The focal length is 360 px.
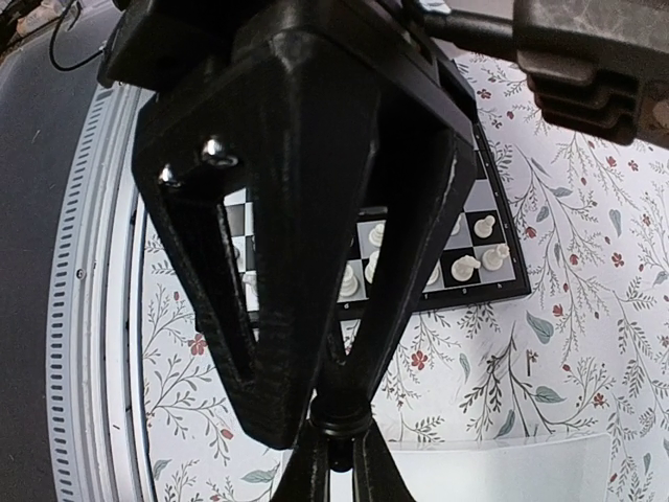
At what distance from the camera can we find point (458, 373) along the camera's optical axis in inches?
10.40

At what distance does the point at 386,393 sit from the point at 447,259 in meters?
0.12

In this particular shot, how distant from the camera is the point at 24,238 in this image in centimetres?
32.6

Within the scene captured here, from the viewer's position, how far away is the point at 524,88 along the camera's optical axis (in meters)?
0.36

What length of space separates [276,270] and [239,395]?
35mm

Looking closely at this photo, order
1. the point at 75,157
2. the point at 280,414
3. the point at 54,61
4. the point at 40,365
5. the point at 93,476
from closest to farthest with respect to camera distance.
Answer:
the point at 280,414 < the point at 93,476 < the point at 40,365 < the point at 75,157 < the point at 54,61

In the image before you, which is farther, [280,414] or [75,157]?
[75,157]

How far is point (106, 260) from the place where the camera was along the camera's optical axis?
31.1 centimetres

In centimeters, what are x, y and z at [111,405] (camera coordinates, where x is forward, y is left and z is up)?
(26.3, 20.8, -14.5)

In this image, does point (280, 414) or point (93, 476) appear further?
point (93, 476)

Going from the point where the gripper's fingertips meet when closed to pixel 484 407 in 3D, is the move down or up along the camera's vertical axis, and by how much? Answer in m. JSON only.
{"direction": "down", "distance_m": 0.076}

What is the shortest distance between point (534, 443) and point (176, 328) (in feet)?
1.07

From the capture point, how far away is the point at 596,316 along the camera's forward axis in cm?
27.0

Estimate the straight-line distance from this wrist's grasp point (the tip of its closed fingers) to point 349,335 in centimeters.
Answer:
18.7

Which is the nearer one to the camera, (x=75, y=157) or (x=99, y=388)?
(x=99, y=388)

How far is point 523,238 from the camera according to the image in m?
0.30

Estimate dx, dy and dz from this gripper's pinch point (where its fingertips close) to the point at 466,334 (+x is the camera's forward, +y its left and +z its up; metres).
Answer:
(0.181, -0.106, -0.018)

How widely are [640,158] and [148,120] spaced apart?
0.51 metres

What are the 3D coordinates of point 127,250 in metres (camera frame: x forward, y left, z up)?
(0.315, 0.209, -0.002)

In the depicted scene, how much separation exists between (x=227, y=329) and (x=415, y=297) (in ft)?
0.15

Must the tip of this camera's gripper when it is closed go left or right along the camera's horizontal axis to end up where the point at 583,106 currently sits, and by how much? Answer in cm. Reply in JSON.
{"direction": "right", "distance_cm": 4.3}

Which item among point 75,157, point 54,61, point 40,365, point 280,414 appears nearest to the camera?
point 280,414

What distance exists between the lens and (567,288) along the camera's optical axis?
28.2 cm

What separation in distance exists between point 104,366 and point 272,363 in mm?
312

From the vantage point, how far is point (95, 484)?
23.3 centimetres

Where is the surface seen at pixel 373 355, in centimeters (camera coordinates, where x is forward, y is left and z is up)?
(8.7, -0.9, -2.7)

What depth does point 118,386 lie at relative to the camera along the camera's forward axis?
0.27m
